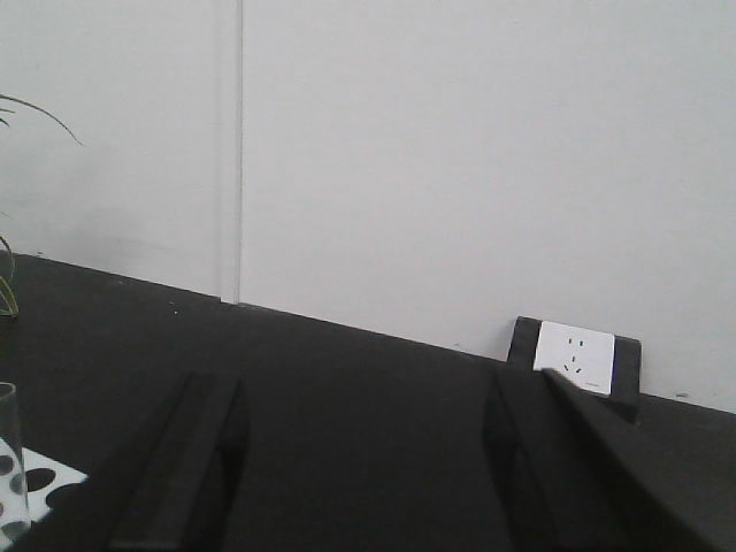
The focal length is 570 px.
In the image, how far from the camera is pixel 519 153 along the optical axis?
2.300ft

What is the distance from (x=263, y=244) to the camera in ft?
2.839

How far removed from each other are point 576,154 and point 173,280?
64.9 centimetres

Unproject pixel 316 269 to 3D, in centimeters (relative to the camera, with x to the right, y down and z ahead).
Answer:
(-7.4, 2.1, 84.2)

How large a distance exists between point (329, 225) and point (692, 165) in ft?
1.500

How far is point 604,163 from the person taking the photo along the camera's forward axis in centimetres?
66.9

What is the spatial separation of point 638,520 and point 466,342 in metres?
0.722

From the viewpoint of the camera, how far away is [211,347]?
744 millimetres

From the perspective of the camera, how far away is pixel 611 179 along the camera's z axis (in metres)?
0.671

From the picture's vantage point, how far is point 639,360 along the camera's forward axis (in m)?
0.669

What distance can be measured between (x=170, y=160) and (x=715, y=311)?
773mm

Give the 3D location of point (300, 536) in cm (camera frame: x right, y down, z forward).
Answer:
(-5.1, 21.9, 44.4)

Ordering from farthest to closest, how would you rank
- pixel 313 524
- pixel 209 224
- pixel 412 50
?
pixel 209 224
pixel 412 50
pixel 313 524

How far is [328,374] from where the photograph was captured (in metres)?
0.696

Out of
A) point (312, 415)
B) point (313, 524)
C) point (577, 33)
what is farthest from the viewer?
point (577, 33)

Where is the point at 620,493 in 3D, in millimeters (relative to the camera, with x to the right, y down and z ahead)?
(34, 32, 77)

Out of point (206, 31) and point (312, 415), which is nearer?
point (312, 415)

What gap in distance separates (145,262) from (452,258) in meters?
0.523

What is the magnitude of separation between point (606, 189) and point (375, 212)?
0.964 ft

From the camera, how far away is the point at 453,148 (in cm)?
72.9

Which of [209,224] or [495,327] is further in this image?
[209,224]

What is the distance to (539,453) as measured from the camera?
8.9 centimetres

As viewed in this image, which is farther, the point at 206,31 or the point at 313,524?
the point at 206,31
